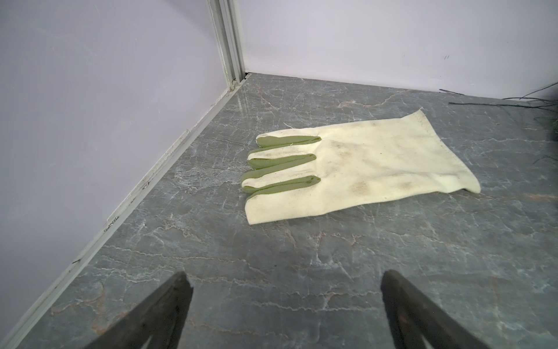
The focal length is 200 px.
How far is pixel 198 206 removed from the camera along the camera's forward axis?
215mm

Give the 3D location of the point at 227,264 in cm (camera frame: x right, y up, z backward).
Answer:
(-4.7, -7.7, -17.5)

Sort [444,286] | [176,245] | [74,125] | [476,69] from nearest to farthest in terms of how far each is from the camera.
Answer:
[444,286], [176,245], [74,125], [476,69]

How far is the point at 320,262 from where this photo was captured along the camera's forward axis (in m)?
0.172

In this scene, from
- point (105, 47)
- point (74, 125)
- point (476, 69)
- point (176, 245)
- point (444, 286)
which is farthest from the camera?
point (476, 69)

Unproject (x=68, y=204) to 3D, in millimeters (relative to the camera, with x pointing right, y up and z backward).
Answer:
(-233, -32, -214)

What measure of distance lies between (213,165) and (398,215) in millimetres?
218

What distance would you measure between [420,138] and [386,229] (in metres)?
0.141

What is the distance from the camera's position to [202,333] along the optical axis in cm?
14.5

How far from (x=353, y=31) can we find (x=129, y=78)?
1.173 feet

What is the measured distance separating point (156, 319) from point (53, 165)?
0.235m

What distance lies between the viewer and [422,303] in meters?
0.070

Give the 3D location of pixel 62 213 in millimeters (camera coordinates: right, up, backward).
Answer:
(-234, -42, -210)

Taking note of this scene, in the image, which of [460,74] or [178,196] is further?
[460,74]

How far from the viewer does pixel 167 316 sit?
0.077 meters

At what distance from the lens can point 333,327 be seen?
143 mm

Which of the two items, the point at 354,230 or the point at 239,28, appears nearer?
the point at 354,230

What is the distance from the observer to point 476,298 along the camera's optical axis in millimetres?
149

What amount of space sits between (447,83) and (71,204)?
1.911 ft

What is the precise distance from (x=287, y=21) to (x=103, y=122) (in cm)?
32.5

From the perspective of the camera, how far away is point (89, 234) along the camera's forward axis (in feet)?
0.758

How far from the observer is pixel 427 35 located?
0.318 m

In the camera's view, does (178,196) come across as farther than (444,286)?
Yes
